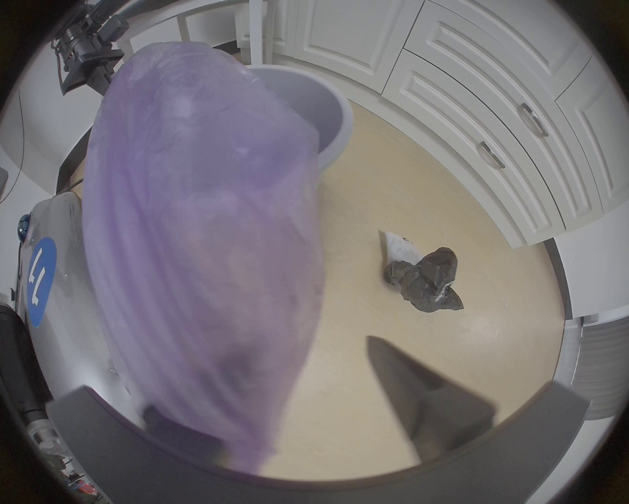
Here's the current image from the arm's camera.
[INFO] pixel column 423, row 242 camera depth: 382 millimeters
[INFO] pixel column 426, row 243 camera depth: 382 millimeters
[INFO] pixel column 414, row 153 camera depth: 470 millimeters
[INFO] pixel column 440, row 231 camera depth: 399 millimeters
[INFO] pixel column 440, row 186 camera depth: 446 millimeters
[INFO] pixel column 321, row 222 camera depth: 359 millimeters
